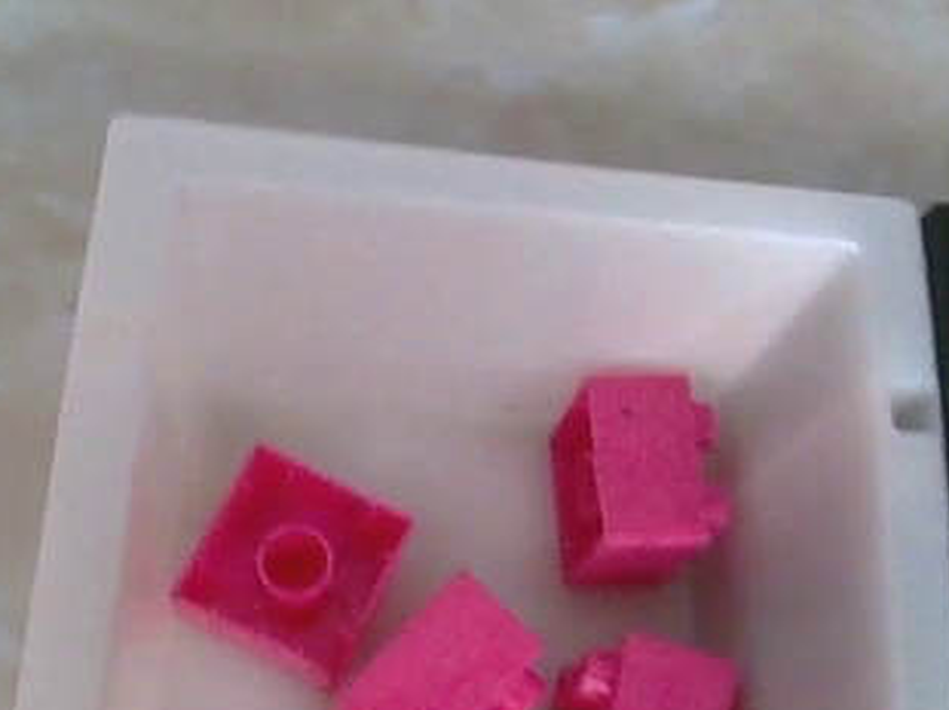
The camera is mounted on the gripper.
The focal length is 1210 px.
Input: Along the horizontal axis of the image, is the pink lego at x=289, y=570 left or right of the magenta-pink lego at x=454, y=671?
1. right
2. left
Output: 2.
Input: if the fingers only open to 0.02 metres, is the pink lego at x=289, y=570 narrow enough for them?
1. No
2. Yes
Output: 1.
